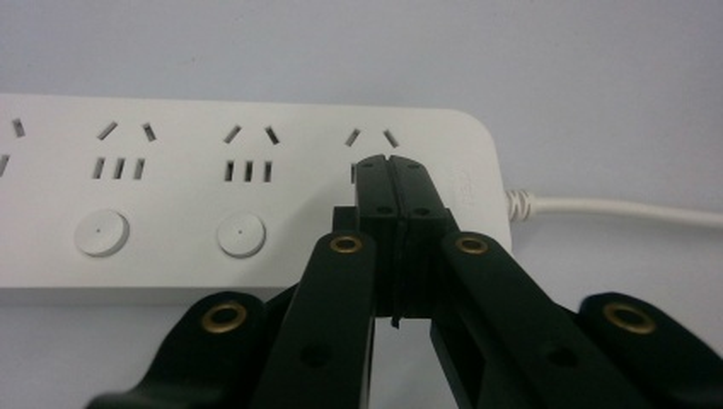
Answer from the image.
Question: How far from the camera would you say pixel (300, 314) is? Use a full sentence.
Answer: In camera coordinates, pixel (300, 314) has a depth of 5.9 cm.

Question: How far from the camera would you say pixel (294, 118) is? Use a full sentence.
Answer: In camera coordinates, pixel (294, 118) has a depth of 13.4 cm.

Question: How far from the camera would you say pixel (179, 38) is? Use a full sentence.
Answer: In camera coordinates, pixel (179, 38) has a depth of 18.2 cm.

Question: How far from the camera would you say pixel (94, 259) is? Use a full sentence.
Answer: In camera coordinates, pixel (94, 259) has a depth of 10.9 cm.

Question: How far from the camera would you say pixel (24, 171) is? Use a full sentence.
Answer: In camera coordinates, pixel (24, 171) has a depth of 11.8 cm.

